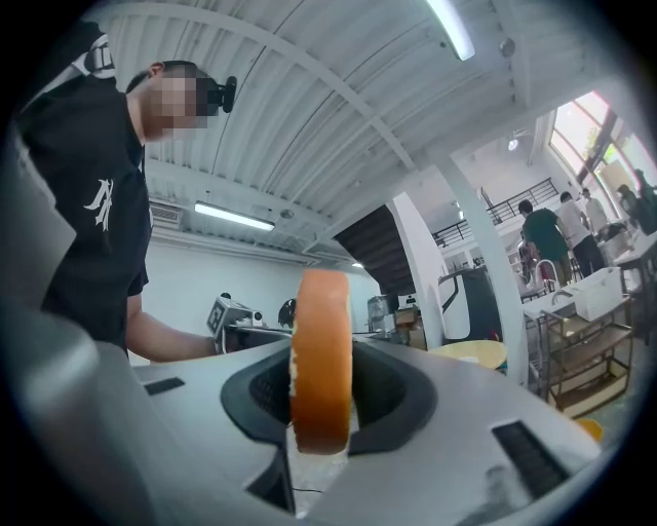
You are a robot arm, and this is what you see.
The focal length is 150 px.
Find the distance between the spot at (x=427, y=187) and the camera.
around 5116 mm

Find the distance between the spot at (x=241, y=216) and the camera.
around 1929 mm

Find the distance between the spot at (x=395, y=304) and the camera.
around 2749 mm

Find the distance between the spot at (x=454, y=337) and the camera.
around 1458 mm

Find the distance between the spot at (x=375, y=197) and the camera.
around 2096 mm

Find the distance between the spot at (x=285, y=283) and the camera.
around 3660 mm

